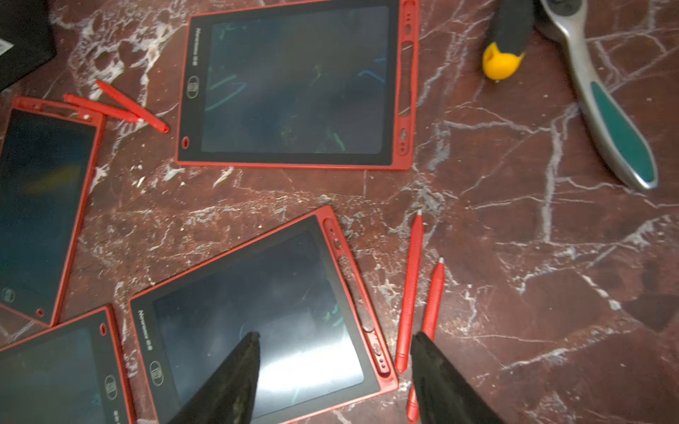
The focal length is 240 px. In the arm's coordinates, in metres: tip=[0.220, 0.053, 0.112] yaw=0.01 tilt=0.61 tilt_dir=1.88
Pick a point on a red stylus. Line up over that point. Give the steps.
Red stylus: pixel (418, 227)
Where the gripper would land: (359, 291)
Gap right in the picture ~ 0.046 m
Gap up in the picture ~ 0.049 m
Picture right, in the arm's axes = (cos(yaw), sin(yaw)) = (cos(0.01), sin(0.01)) = (1.000, 0.010)
Picture up, in the arm's axes = (-sin(yaw), cos(yaw)) = (-0.010, 1.000)
Move = gap right * picture right + gap up * picture up = 0.046 * (1.000, 0.010) + 0.049 * (-0.010, 1.000) = (0.046, 0.049) m
Goal = tip + move = (0.220, 0.053) + (0.046, 0.049) = (0.266, 0.102) m
Distance to move = sqrt(0.046**2 + 0.049**2) = 0.067 m
Lined up before the move (within 0.02 m)? 0.067 >= 0.02, so no
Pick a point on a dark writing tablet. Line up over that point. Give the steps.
Dark writing tablet: pixel (62, 370)
Where the gripper would land: (359, 291)
Gap right in the picture ~ -0.310 m
Gap up in the picture ~ -0.091 m
Picture right, in the arm's axes = (cos(yaw), sin(yaw)) = (cos(0.01), sin(0.01)) = (1.000, 0.010)
Picture up, in the arm's axes = (-sin(yaw), cos(yaw)) = (-0.010, 1.000)
Move = gap right * picture right + gap up * picture up = -0.310 * (1.000, 0.010) + (-0.091) * (-0.010, 1.000) = (-0.309, -0.094) m
Goal = tip + move = (0.220, 0.053) + (-0.309, -0.094) = (-0.089, -0.041) m
Distance to move = sqrt((-0.309)**2 + (-0.094)**2) = 0.323 m
Lined up before the move (within 0.02 m)? 0.323 >= 0.02, so no
